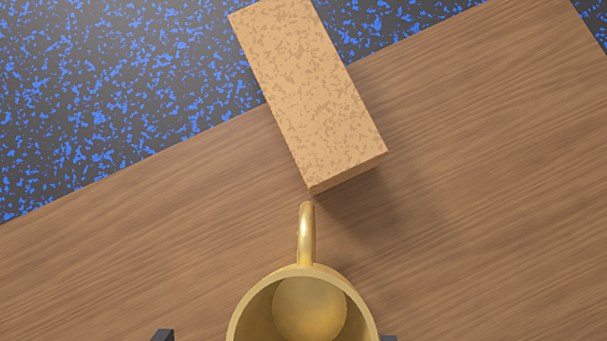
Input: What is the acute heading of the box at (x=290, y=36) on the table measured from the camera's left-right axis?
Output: 65 degrees.
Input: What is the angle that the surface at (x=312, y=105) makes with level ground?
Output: 0 degrees.
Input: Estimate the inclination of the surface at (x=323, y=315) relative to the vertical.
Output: 90 degrees.
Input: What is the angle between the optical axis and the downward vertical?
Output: 10 degrees.
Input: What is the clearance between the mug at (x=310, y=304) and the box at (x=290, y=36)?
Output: 0.8 centimetres.
